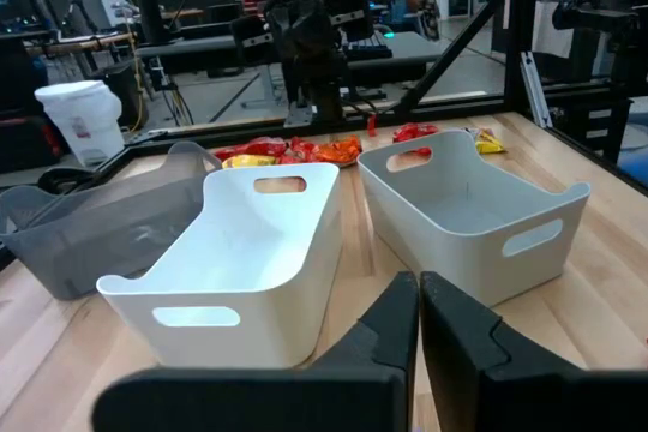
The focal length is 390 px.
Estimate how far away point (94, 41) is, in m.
4.015
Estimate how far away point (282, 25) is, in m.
0.495
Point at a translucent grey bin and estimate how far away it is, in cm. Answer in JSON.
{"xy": [100, 232], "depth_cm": 35.5}
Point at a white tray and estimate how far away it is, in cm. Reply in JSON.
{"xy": [431, 197], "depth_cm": 46.5}
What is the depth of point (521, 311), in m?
0.306
